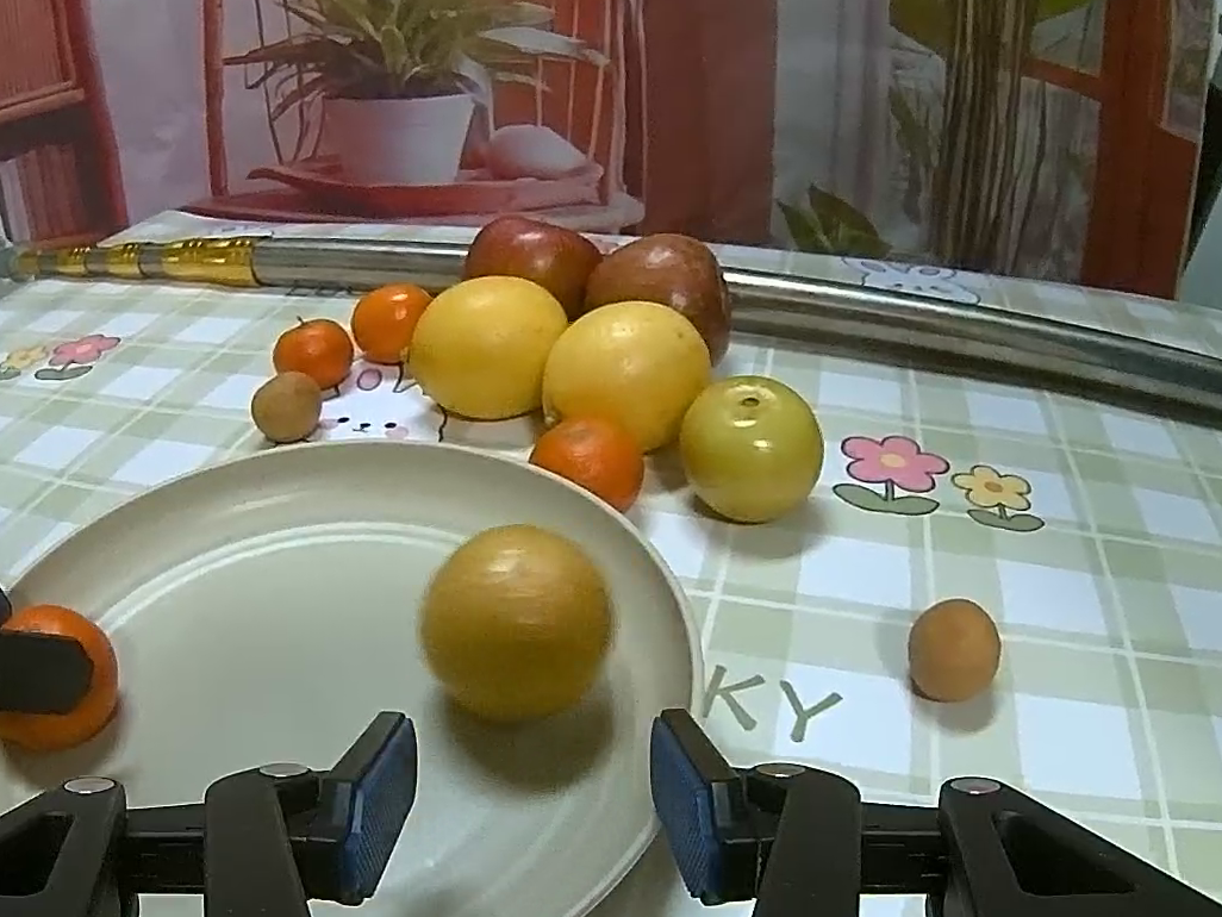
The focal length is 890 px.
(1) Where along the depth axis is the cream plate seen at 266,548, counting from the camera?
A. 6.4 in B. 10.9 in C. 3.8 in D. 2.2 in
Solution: B.
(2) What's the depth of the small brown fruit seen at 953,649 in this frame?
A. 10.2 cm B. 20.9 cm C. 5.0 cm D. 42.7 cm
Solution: B.
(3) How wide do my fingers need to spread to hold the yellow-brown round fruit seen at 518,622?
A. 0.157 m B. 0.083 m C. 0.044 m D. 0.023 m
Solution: C.
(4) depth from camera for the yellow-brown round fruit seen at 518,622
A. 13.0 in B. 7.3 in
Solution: B.
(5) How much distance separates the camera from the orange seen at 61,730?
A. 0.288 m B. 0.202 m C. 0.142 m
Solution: B.
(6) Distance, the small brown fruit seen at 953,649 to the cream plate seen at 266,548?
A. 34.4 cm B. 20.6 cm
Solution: B.
